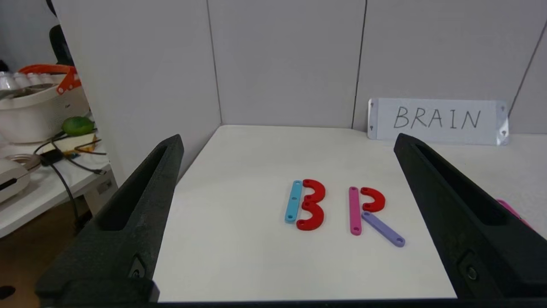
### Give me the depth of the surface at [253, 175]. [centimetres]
Depth: 61.5 centimetres.

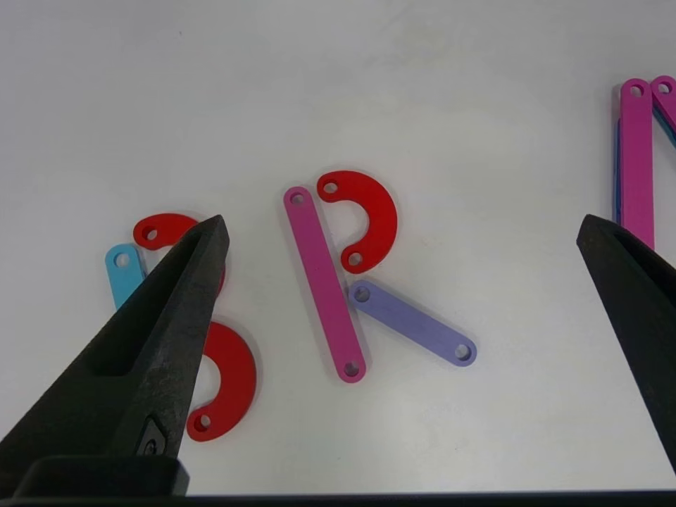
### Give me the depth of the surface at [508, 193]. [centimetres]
Depth: 29.6 centimetres.

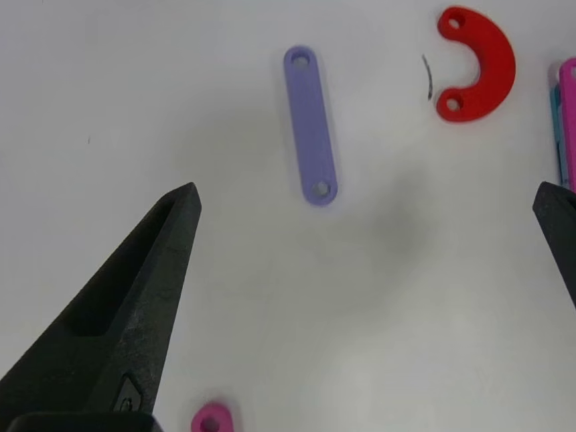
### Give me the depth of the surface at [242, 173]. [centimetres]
Depth: 23.4 centimetres.

